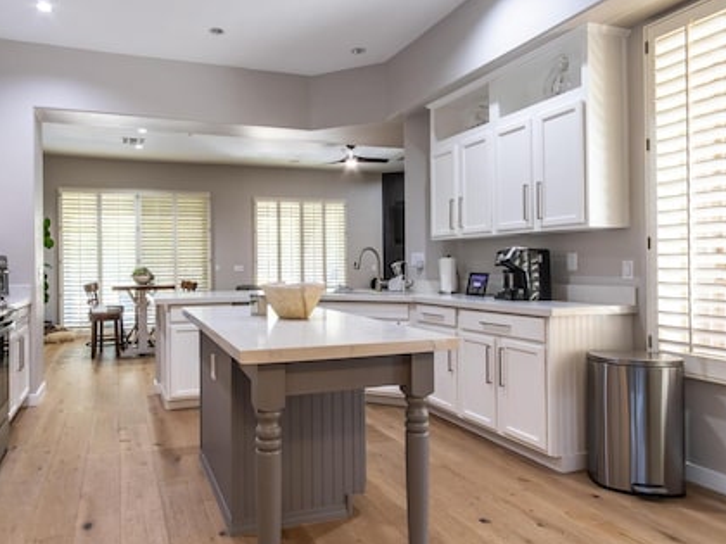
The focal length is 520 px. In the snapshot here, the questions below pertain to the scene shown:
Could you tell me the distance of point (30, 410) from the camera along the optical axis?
3.85 m

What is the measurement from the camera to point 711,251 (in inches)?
110

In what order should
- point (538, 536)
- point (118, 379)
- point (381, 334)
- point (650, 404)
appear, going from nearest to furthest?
1. point (381, 334)
2. point (538, 536)
3. point (650, 404)
4. point (118, 379)

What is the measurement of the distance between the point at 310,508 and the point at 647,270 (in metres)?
2.22

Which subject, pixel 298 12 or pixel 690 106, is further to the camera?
pixel 298 12

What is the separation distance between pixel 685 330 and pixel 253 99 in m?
3.76

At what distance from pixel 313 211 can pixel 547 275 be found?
21.0 feet

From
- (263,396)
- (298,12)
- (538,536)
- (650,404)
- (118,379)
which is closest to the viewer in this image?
(263,396)

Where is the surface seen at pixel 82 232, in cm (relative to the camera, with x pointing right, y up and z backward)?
(-448, 63, -777)

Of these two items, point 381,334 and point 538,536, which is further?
point 538,536

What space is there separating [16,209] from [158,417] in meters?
1.98

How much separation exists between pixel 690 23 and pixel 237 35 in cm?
296

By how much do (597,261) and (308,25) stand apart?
2.64 metres

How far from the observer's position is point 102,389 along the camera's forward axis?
4.60 meters

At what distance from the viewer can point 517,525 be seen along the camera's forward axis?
7.88 ft

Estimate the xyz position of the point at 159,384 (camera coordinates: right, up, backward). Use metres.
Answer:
(-1.76, -0.97, -4.33)

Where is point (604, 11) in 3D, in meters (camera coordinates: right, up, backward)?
(1.26, 1.39, -2.90)

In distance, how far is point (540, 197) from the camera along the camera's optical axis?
11.2 feet

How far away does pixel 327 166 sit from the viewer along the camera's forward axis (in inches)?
367

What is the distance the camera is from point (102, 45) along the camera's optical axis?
158 inches

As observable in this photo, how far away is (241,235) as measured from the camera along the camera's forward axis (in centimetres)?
885

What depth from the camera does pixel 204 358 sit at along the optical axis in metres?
2.74

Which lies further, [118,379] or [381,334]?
[118,379]
